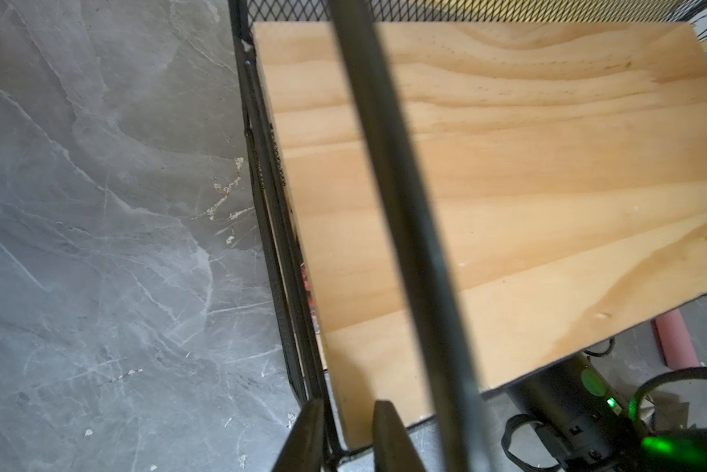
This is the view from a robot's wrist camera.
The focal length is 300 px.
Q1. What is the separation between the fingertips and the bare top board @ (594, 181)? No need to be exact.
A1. Distance is 151 mm.

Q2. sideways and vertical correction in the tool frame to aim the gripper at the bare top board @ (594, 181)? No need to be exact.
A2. It's 119 mm to the right and 52 mm up in the gripper's frame.

